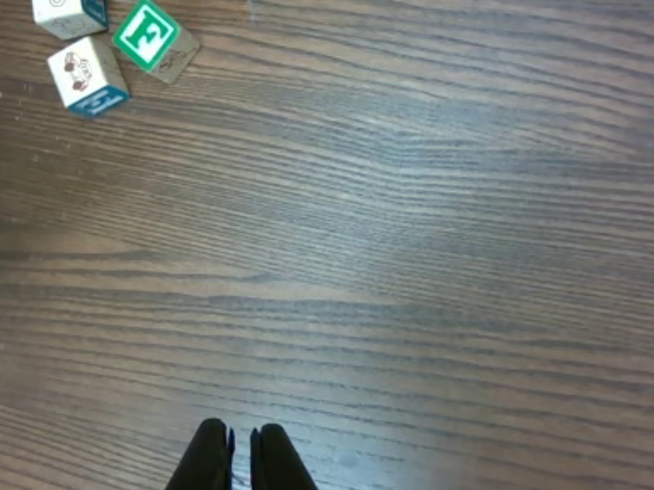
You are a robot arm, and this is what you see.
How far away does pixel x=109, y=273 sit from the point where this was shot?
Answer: In this image, the depth of pixel x=109, y=273 is roughly 0.325 metres.
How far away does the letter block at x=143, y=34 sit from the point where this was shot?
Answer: In this image, the depth of the letter block at x=143, y=34 is roughly 0.285 metres.
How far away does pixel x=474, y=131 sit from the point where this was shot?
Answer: In this image, the depth of pixel x=474, y=131 is roughly 0.299 metres.
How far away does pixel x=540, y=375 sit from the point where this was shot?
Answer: In this image, the depth of pixel x=540, y=375 is roughly 0.299 metres.
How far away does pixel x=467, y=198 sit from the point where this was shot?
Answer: In this image, the depth of pixel x=467, y=198 is roughly 0.300 metres.
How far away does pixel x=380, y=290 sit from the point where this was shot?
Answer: In this image, the depth of pixel x=380, y=290 is roughly 0.307 metres.
